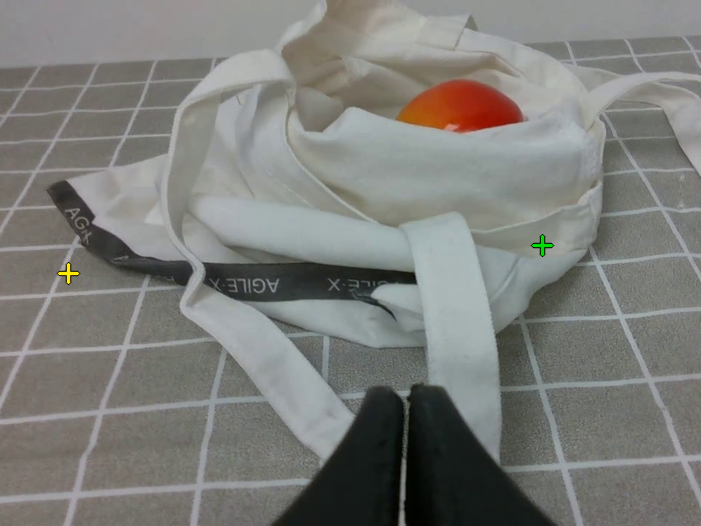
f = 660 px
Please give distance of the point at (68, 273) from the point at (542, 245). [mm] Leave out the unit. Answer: 247
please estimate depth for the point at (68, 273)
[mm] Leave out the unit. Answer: 361
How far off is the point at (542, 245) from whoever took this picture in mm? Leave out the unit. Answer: 321
